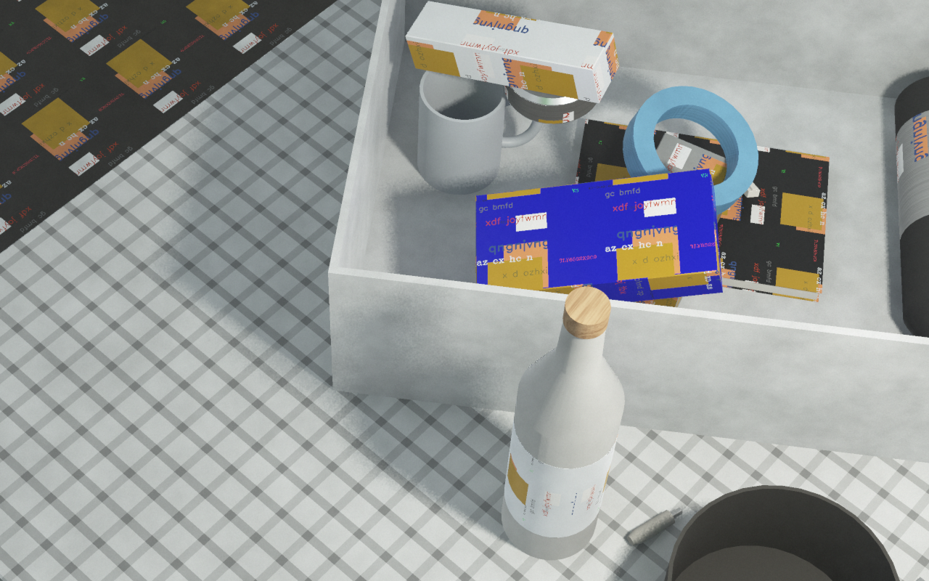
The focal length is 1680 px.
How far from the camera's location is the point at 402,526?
52.13 inches

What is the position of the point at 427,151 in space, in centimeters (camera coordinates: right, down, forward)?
(-3.2, -12.3, 148.1)

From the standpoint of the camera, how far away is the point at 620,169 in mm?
1516

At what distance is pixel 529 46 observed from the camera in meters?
1.370

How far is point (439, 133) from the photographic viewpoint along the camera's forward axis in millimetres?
1448

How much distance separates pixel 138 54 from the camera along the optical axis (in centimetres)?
277.4

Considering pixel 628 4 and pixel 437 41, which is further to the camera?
pixel 628 4

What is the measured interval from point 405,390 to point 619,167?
0.997 ft

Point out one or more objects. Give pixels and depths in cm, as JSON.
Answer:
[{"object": "bottle", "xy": [563, 436], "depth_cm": 115.7}]

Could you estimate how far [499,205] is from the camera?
135.0 cm

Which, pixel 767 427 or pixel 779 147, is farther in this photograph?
pixel 779 147

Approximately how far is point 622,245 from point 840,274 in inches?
10.61

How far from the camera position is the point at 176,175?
4.963 feet

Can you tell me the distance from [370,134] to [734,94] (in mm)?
397

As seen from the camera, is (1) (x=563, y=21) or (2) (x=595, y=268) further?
(1) (x=563, y=21)

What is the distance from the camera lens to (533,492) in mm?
1233

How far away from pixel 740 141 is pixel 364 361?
0.364 metres

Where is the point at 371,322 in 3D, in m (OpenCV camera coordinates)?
(-0.072, 0.025, 1.302)
